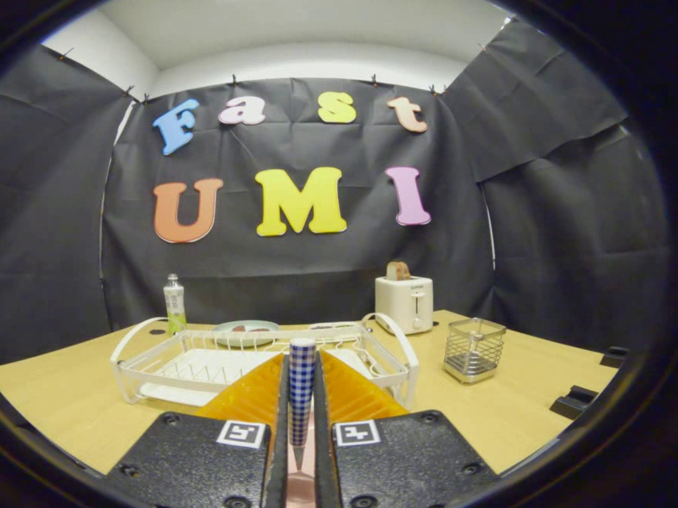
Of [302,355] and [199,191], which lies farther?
[199,191]

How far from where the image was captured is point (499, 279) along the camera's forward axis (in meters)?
0.94

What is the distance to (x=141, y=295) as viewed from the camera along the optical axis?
29.20 inches

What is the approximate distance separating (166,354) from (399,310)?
56.5 centimetres

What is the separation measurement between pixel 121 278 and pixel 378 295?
0.99 m

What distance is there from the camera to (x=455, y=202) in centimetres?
100.0

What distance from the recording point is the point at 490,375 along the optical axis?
0.29 m

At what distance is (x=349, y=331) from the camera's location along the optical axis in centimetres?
48.0

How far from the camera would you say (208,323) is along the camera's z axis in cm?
79.9

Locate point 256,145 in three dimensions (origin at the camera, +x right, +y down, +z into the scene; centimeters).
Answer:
(-32.3, -52.1, 90.1)

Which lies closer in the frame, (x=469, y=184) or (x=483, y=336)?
(x=483, y=336)

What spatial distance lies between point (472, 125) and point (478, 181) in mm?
343

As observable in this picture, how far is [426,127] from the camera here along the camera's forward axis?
40.95 inches

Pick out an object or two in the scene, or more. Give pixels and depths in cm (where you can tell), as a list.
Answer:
- white toaster [404, 302]: 60.4 cm
- small bottle [174, 300]: 54.6 cm
- wooden table [56, 406]
- wire basket [474, 350]
- pale green plate [247, 325]: 70.0 cm
- spoon [302, 390]: 10.9 cm

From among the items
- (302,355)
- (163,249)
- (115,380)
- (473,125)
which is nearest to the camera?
(302,355)

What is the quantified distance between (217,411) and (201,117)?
126.5cm

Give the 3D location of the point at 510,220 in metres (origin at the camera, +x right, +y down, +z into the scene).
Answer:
(0.739, -0.164, 0.866)

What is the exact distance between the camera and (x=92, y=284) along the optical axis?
589 millimetres
